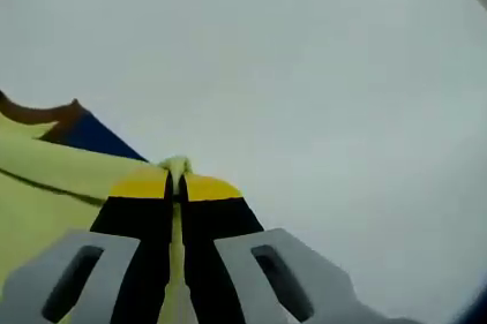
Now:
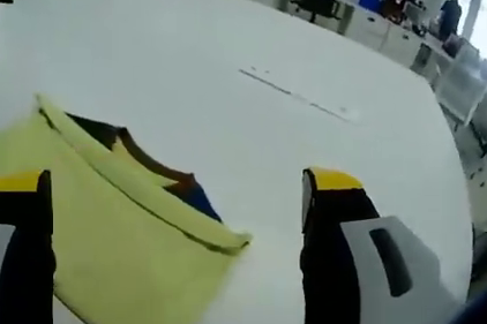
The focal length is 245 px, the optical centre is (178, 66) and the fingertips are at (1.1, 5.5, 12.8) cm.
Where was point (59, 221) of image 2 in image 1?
out of view
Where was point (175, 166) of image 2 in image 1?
[55, 103]
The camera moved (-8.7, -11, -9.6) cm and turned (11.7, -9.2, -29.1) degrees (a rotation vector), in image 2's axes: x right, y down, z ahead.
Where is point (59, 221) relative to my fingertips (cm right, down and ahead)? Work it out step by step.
Same point in image 1: out of view, so can't triangulate
Depth ≈ 20.5 cm
Right of the camera ≈ -13.0 cm
Down from the camera ≈ 17.0 cm
Offset = (right, down, depth) - fingertips = (-13.0, 17.0, 20.5) - (1.1, 5.5, 12.8) = (-14.1, 11.5, 7.7) cm
Between the fingers? no
